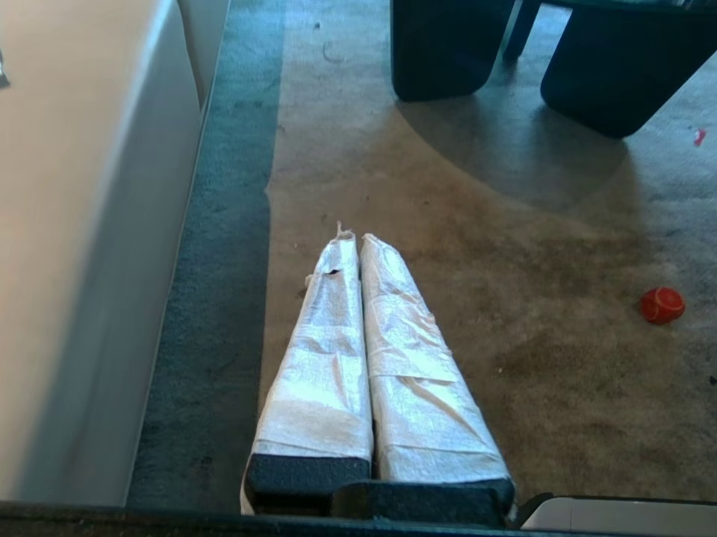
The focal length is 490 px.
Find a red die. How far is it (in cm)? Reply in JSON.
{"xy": [662, 305], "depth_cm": 84.0}
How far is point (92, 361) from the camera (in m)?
0.426
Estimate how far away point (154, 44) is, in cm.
62.5
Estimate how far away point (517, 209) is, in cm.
102.0
